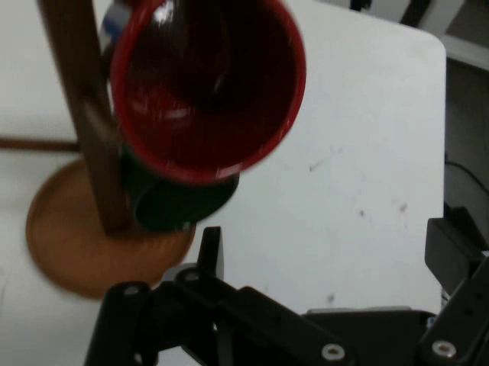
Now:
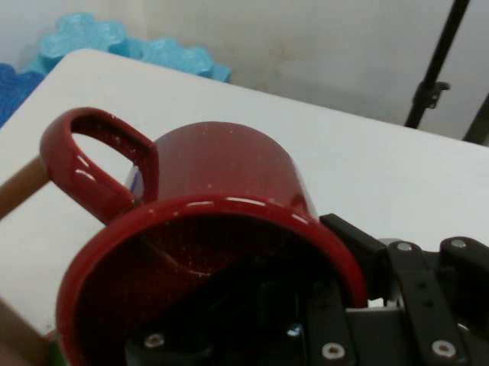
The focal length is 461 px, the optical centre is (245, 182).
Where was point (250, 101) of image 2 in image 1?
out of view
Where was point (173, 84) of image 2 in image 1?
out of view
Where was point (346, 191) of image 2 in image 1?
[311, 63]
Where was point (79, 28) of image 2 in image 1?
out of view
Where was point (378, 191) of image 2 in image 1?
[337, 64]
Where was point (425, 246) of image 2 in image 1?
[376, 105]
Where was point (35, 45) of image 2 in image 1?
out of view
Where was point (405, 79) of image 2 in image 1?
out of view
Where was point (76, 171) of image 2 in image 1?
out of view
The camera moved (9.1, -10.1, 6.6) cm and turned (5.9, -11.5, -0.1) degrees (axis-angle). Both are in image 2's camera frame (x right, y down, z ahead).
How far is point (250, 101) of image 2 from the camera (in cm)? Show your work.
In image 1: out of view, so can't triangulate
Depth ≈ 59.5 cm
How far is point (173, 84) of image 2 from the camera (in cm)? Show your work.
In image 1: out of view, so can't triangulate
Depth ≈ 61.8 cm
